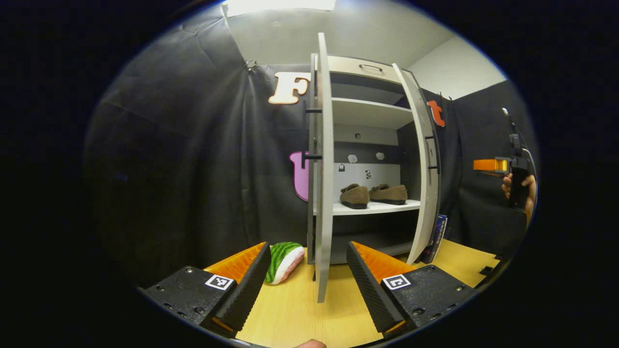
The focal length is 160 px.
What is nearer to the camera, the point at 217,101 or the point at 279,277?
the point at 279,277

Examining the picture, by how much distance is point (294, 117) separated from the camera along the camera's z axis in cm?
80.2

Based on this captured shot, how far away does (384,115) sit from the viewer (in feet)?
1.899

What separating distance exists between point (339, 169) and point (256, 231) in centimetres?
59.5

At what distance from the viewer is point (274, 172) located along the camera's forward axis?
2.645 feet

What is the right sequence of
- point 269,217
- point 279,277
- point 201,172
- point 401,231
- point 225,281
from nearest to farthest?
point 225,281 < point 279,277 < point 201,172 < point 401,231 < point 269,217

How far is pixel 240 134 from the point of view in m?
0.768

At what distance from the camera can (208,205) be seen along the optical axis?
1.723ft

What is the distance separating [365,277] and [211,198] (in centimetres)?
64.8

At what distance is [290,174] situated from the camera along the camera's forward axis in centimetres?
80.9

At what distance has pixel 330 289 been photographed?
1.270 feet

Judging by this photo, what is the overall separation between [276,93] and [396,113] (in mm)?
684

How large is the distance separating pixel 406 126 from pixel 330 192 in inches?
27.57

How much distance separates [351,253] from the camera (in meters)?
0.128

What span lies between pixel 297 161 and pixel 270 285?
66.6 cm

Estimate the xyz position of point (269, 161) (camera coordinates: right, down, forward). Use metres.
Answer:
(-0.213, -0.087, 0.804)

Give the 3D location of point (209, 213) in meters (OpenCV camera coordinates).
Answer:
(-0.411, 0.177, 0.524)

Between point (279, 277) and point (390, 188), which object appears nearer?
point (279, 277)

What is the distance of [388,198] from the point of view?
0.559 metres

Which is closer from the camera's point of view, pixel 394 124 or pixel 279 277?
pixel 279 277

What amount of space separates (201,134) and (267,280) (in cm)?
66.3

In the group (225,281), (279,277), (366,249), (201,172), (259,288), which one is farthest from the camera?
(201,172)

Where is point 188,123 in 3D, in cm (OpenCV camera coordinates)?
(-42.7, -21.0, 39.3)
